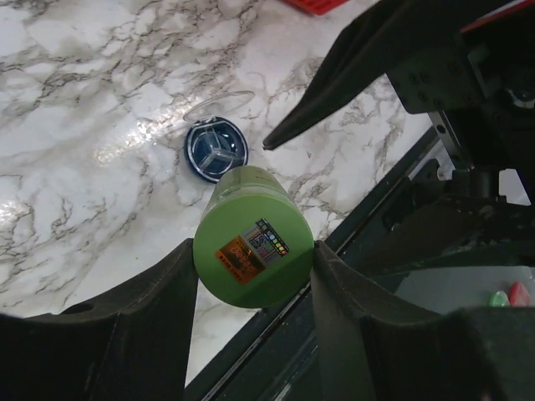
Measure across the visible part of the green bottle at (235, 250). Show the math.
True size ≈ 4.7 cm
Opposite edges: (199, 277), (296, 208)
Size in pixels = √((296 - 199)² + (277 - 208)²) = 119 px
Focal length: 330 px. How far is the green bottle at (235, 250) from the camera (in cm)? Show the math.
Depth = focal length × true size / size in pixels = 330 × 4.7 / 119 = 13.0 cm
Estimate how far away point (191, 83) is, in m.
0.36
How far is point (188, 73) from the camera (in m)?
0.36
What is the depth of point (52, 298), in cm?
27.4
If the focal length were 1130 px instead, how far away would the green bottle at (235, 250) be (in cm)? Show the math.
Depth = focal length × true size / size in pixels = 1130 × 4.7 / 119 = 44.6 cm
